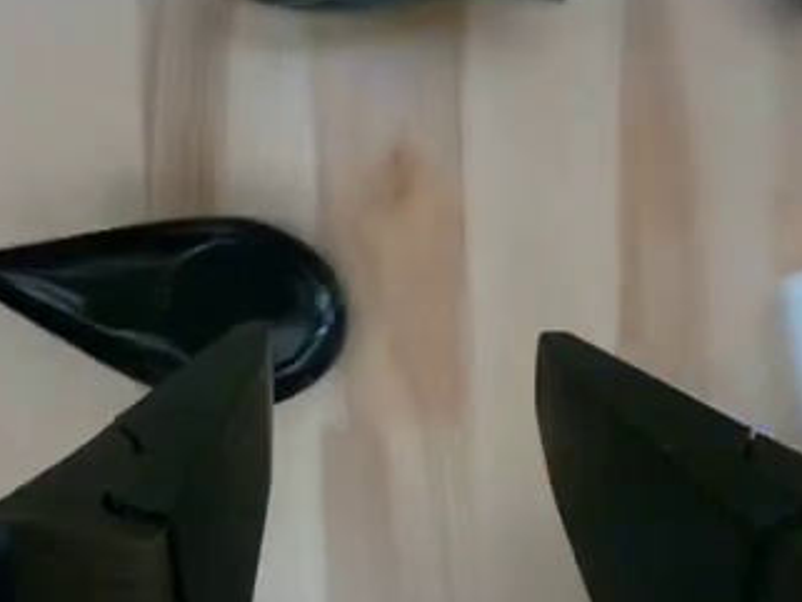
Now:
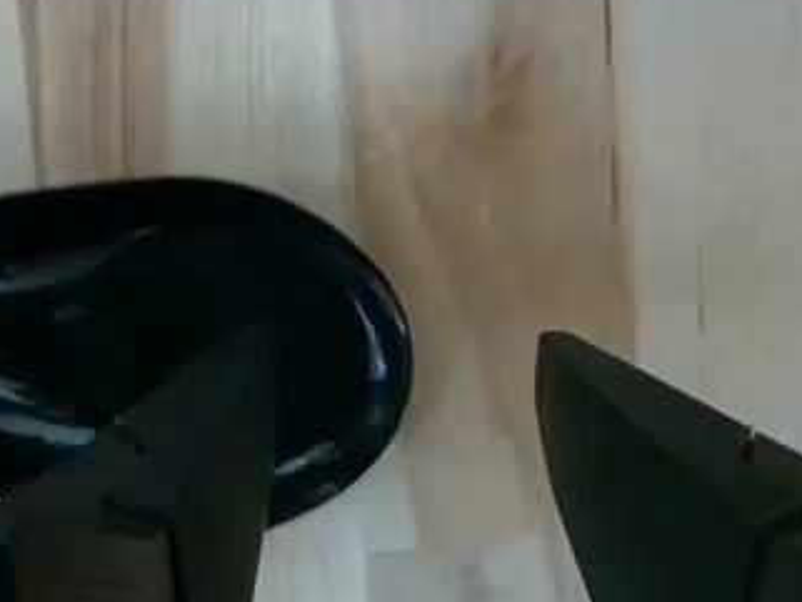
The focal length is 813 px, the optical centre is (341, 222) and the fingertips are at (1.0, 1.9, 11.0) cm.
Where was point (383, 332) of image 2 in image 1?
[330, 306]
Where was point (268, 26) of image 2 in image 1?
[277, 137]
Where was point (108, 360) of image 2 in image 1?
[192, 311]
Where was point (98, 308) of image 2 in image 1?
[178, 289]
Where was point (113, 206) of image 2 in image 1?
[197, 230]
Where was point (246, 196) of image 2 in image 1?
[262, 229]
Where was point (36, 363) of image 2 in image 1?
[156, 311]
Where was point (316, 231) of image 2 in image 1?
[300, 249]
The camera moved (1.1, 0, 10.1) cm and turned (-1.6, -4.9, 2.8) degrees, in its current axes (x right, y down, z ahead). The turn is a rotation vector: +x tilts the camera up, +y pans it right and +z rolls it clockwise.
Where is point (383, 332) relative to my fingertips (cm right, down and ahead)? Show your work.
Match in image 1: (330, 306)
Lens distortion: small
Corrected for the turn = (330, 306) rotated by (1.6, 4.9, -2.8) degrees = (403, 282)
Shift in y = 282 − 332 = -50 px
Pixels from centre = 282 − 222 = 60 px
Depth = (focal length × move down − pixels from centre × move ahead) ÷ shift = (813 × 0 − 60 × 10.1) ÷ (-50) = (0 − 606) ÷ (-50) = -606 ÷ (-50) = 12.1 cm
Right of the camera = (x − centre x) × depth ÷ focal length = (383 − 341) × 12.1 ÷ 813 = 0.6 cm
Down from the camera = (y − centre y) × depth ÷ focal length = (332 − 222) × 12.1 ÷ 813 = 1.6 cm
From the fingertips = (right, down, depth) − fingertips = (0.6, 1.6, 12.1) − (1.0, 1.9, 11.0) = (-0.4, -0.3, 1.1) cm
Between the fingers? maybe
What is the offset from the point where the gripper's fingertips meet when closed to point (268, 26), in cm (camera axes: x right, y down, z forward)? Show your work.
Match in image 1: (277, 137)
Lens distortion: small
Corrected for the turn = (277, 137) rotated by (1.6, 4.9, -2.8) degrees = (342, 116)
Shift in y = 116 − 26 = 90 px
Pixels from centre = 116 − 222 = -106 px
Depth = (focal length × move down − pixels from centre × move ahead) ÷ shift = (813 × 0 − (-106) × 10.1) ÷ 90 = (0 − (-1070.6)) ÷ 90 = 1070.6 ÷ 90 = 11.9 cm
Right of the camera = (x − centre x) × depth ÷ focal length = (268 − 341) × 11.9 ÷ 813 = -1.1 cm
Down from the camera = (y − centre y) × depth ÷ focal length = (26 − 222) × 11.9 ÷ 813 = -2.9 cm
From the fingertips = (right, down, depth) − fingertips = (-1.1, -2.9, 11.9) − (1.0, 1.9, 11.0) = (-2.1, -4.8, 0.9) cm
Between the fingers? no
